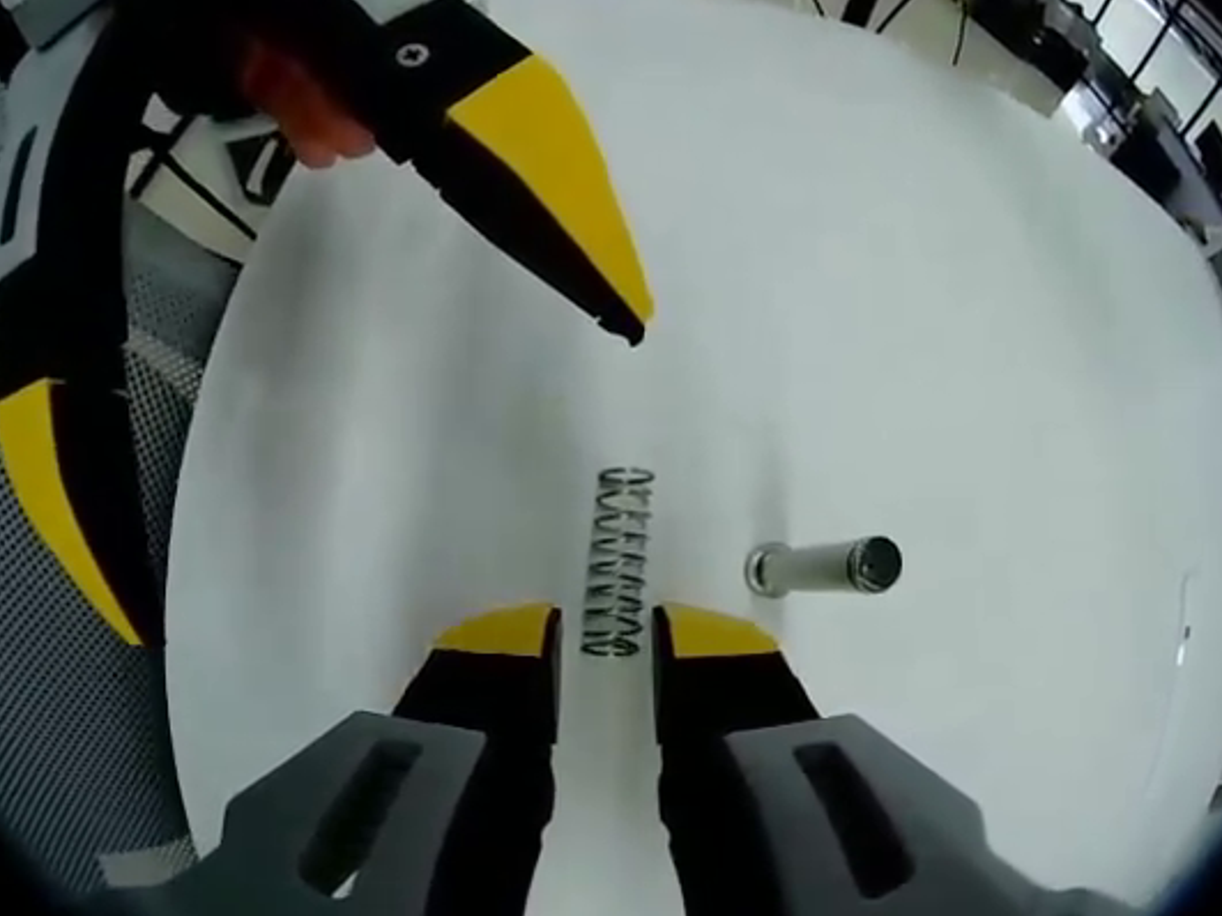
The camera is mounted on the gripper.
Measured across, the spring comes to 1.5 cm.
